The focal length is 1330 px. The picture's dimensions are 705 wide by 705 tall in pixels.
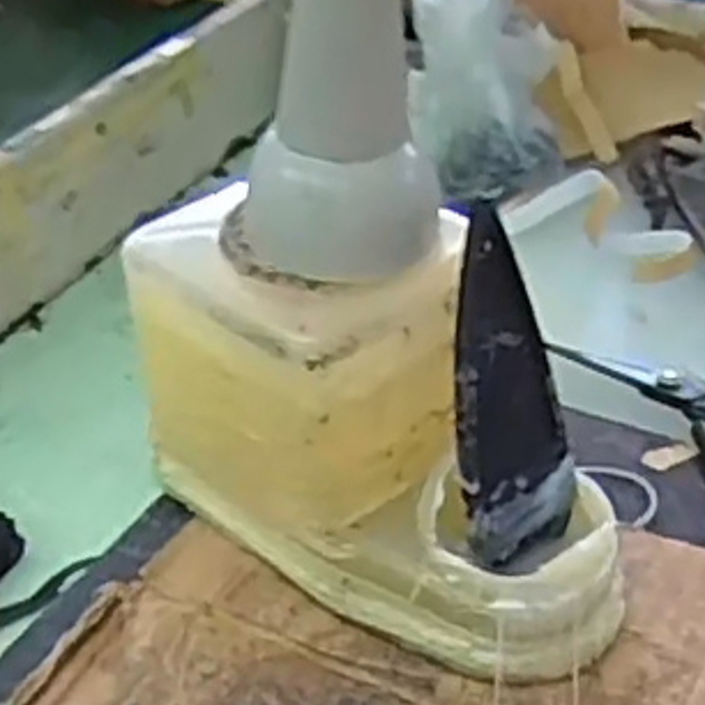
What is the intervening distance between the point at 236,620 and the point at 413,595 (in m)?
0.073

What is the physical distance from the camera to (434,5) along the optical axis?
749 mm

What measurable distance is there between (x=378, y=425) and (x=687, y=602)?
13.9 cm

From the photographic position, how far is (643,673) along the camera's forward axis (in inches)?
18.59

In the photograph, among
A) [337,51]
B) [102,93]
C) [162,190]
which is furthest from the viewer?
[162,190]

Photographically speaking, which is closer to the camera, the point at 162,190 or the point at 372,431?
the point at 372,431

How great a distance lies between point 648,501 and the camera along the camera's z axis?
0.551 meters

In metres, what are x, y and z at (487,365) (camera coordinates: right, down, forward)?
(0.046, 0.005, 0.458)

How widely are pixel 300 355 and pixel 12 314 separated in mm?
325

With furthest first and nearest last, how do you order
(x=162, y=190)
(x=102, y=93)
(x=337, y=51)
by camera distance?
(x=162, y=190)
(x=102, y=93)
(x=337, y=51)

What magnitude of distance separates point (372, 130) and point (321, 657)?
197 millimetres

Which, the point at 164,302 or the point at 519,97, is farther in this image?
the point at 519,97

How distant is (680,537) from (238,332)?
0.200 meters

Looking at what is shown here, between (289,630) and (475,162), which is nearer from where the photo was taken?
(289,630)

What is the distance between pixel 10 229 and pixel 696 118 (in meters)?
0.381

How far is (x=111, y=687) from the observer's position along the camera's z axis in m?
0.475

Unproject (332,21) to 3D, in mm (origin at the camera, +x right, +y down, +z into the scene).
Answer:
(-7, -112, 469)

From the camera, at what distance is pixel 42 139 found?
2.292 ft

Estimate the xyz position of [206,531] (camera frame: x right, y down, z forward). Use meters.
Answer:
(-0.061, 0.074, 0.546)

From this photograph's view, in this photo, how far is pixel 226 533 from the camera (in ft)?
1.770

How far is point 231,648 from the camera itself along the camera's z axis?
1.607ft

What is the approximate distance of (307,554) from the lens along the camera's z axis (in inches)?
19.74

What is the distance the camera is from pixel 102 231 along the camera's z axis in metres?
0.777
